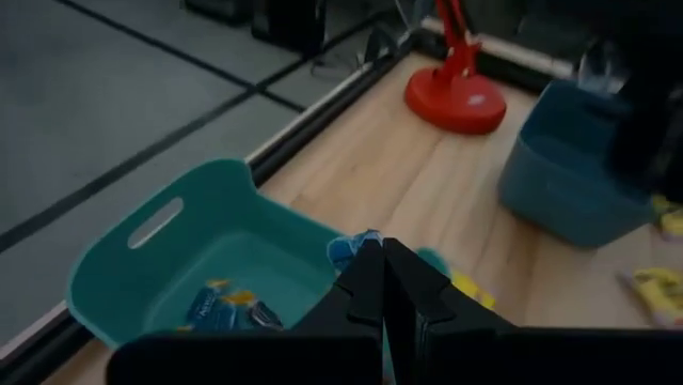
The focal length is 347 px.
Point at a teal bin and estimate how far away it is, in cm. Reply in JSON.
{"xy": [161, 257], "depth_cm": 25.2}
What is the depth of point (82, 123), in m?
1.59
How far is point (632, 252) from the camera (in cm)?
36.2
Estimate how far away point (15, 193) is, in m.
1.29
